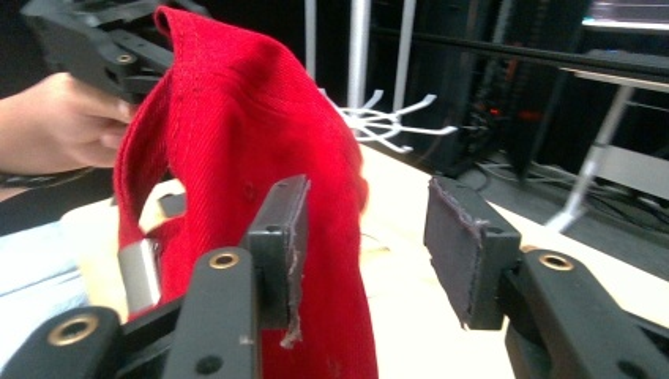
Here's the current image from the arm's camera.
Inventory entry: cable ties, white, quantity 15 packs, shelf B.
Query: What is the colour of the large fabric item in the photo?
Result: The fabric item is red.
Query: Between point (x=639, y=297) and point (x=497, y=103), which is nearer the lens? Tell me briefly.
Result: Between point (x=497, y=103) and point (x=639, y=297), the one closer to the camera is point (x=639, y=297).
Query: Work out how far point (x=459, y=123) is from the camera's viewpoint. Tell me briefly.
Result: The z-distance from the camera to point (x=459, y=123) is 173.5 cm.
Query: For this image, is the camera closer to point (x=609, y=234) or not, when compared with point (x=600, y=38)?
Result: No
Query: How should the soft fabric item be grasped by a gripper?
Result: It should be pinched gently at a fold so that the cloth is held securely without being pulled out of shape.
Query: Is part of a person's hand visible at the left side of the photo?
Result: Yes, it is.
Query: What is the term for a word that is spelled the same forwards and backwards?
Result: Such a word is called a palindrome.
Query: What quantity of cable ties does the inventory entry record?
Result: The entry records 15 packs of cable ties.
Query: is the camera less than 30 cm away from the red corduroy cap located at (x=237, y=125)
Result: Yes
